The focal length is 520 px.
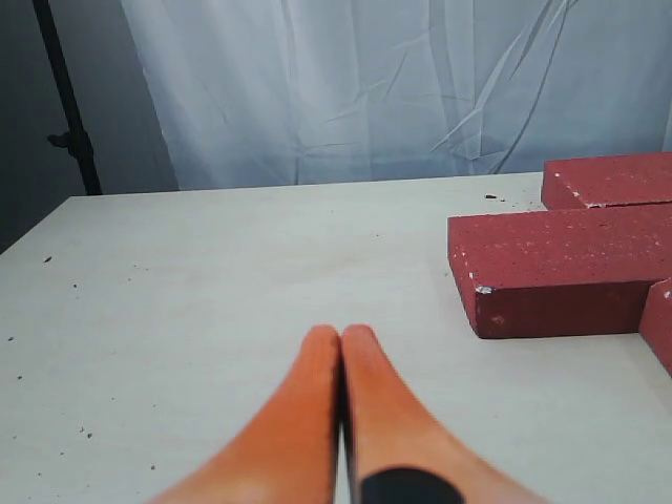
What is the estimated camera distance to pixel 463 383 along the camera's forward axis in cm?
36.9

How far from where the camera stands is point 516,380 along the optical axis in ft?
1.21

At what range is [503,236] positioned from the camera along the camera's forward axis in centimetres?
44.6

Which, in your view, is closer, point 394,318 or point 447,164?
point 394,318

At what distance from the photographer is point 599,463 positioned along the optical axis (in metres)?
0.31

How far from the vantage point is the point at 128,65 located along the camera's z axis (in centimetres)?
70.6

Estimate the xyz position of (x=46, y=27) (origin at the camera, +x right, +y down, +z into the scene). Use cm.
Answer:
(-37.4, -26.0, 67.8)

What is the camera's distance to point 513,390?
360 mm

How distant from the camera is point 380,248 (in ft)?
1.78

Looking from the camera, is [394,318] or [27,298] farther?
[27,298]

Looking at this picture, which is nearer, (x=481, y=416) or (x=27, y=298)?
(x=481, y=416)

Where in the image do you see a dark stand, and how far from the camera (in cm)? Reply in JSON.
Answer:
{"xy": [66, 100], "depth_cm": 72.3}

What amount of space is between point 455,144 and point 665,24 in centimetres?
28.8

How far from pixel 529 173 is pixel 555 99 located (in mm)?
109

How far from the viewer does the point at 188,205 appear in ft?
2.23

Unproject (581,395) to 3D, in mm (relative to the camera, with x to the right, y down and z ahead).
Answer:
(165, 112, 351)

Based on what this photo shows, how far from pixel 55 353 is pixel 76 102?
1.406 ft

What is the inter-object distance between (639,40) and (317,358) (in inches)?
28.75
